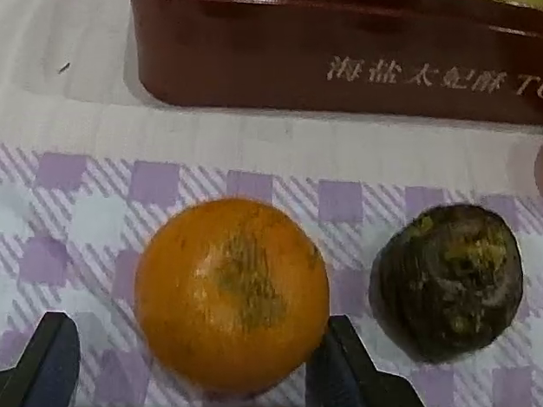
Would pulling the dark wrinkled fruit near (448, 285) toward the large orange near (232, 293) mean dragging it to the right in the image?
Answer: No
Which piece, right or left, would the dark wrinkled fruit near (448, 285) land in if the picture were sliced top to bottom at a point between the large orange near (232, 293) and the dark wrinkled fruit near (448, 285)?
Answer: Right
